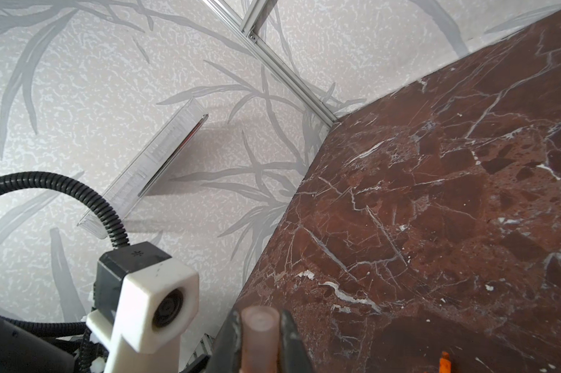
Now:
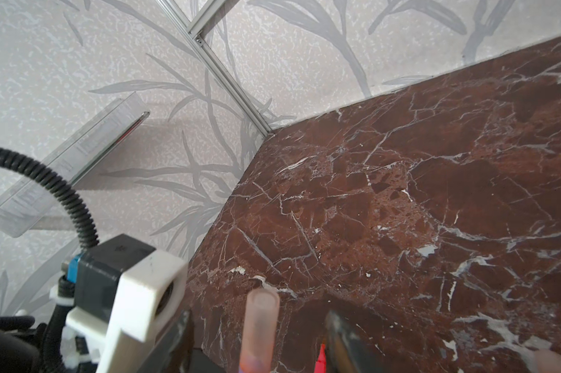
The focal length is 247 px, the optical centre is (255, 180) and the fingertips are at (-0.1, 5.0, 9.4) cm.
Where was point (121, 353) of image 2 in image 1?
[126, 364]
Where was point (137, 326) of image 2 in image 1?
[133, 334]
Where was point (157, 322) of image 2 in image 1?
[163, 333]
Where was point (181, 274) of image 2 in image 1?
[187, 283]
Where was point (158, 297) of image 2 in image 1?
[153, 304]
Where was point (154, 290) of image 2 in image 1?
[150, 296]
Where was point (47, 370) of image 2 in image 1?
out of view
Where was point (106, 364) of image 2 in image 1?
out of view
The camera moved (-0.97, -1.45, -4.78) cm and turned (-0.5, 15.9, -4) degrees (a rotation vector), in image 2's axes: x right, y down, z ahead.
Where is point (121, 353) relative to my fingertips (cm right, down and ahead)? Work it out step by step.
In image 1: (126, 364)
Lens distortion: small
With the camera's turn undone = (126, 364) rotated by (0.5, -15.9, 4) degrees = (5, 388)
Shift in x = 5 − 121 = -116 px
Pixels from centre = 5 − 255 = -250 px
Depth = (focal length × move right − pixels from centre × move ahead) / shift = (247 × (-0.97) − (-250) × (-4.78)) / (-116) = (-239.59 − 1195) / (-116) = -1434.59 / (-116) = 12.4 cm
Right of the camera ≈ -6.7 cm
Down from the camera ≈ 8.2 cm
Offset = (right, down, depth) − fingertips = (-6.7, 8.2, 12.4) − (-0.1, 5.0, 9.4) = (-6.6, 3.2, 3.0) cm
Between the fingers? no
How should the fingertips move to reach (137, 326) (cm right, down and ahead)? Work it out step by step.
In image 1: (133, 334)
Lens distortion: small
With the camera's turn undone = (133, 334) rotated by (0.5, -15.9, 4) degrees = (18, 351)
Shift in x = 18 − 137 = -119 px
Pixels from centre = 18 − 255 = -237 px
Depth = (focal length × move right − pixels from centre × move ahead) / shift = (247 × (-0.97) − (-237) × (-4.78)) / (-119) = (-239.59 − 1132.86) / (-119) = -1372.45 / (-119) = 11.5 cm
Right of the camera ≈ -5.5 cm
Down from the camera ≈ 6.4 cm
Offset = (right, down, depth) − fingertips = (-5.5, 6.4, 11.5) − (-0.1, 5.0, 9.4) = (-5.4, 1.4, 2.1) cm
Between the fingers? no
